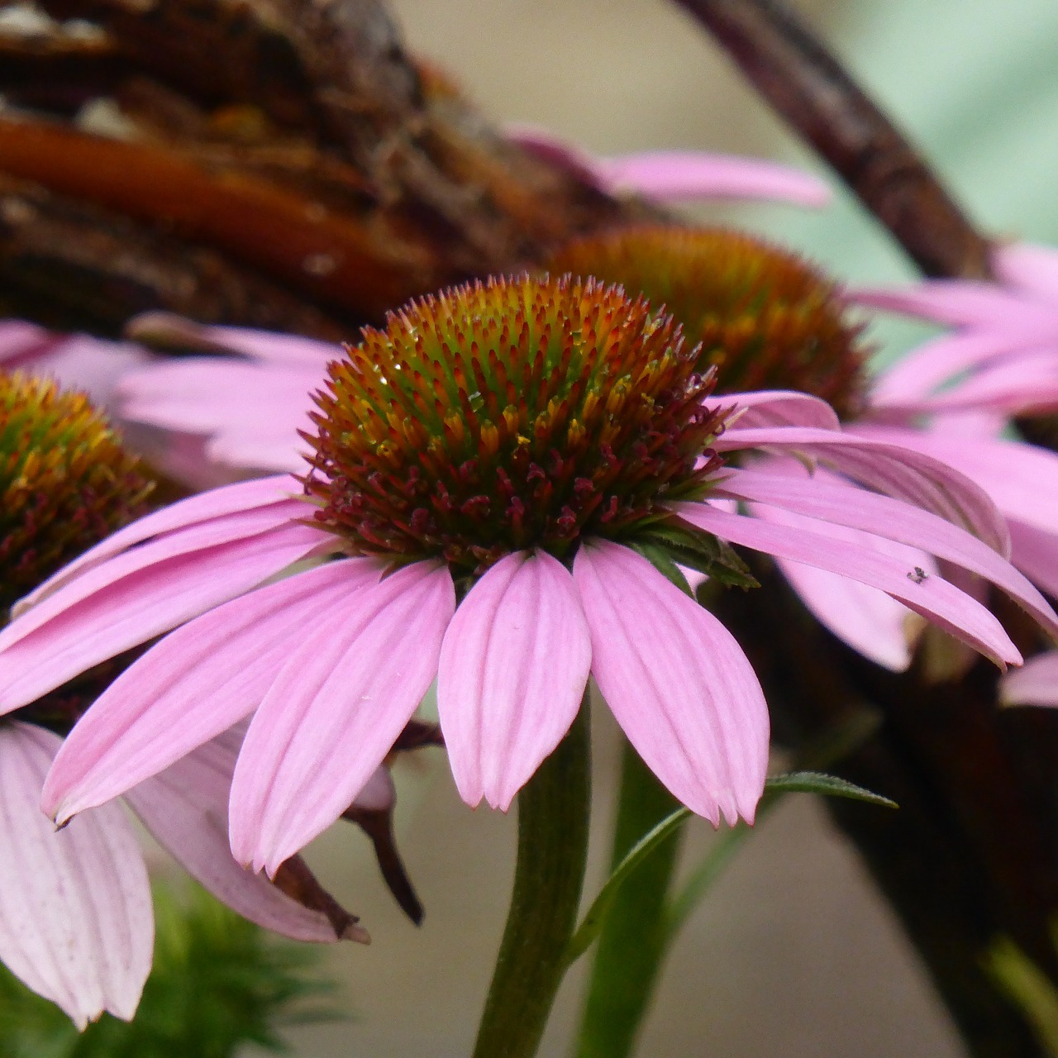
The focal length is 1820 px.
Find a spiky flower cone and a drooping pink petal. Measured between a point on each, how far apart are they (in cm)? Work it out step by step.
Spiky flower cone: at (509, 424), depth ≈ 15.2 cm
Drooping pink petal: at (192, 686), depth ≈ 13.7 cm
Gap across the image ≈ 3.1 cm
Depth gap = 15.2 - 13.7 = 1.5 cm
Total distance = sqrt(gap across the image^2 + depth gap^2) = sqrt(3.1^2 + 1.5^2) = 3.4 cm
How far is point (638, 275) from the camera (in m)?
0.21
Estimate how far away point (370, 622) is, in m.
0.14
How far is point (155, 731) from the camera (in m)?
0.13
